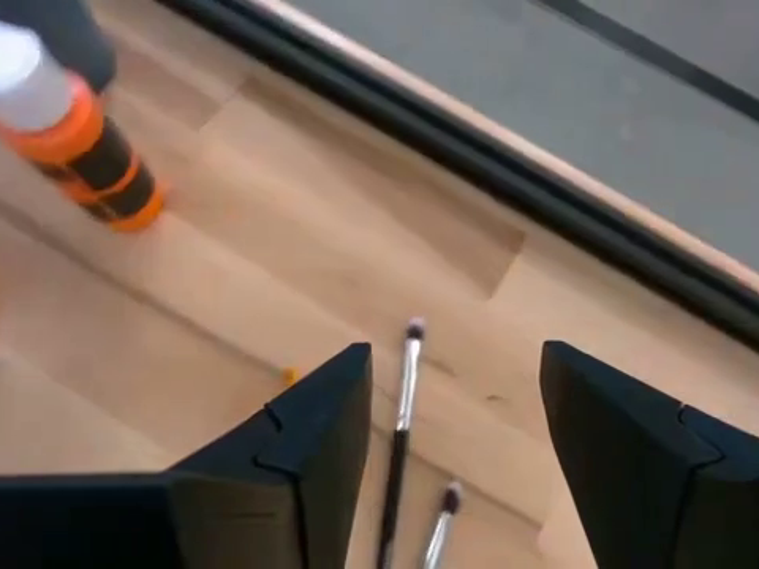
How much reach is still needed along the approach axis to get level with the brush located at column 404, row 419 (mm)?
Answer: About 97 mm.
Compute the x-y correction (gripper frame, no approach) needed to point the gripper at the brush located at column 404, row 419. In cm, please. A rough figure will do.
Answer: Left: 2 cm, down: 8 cm.
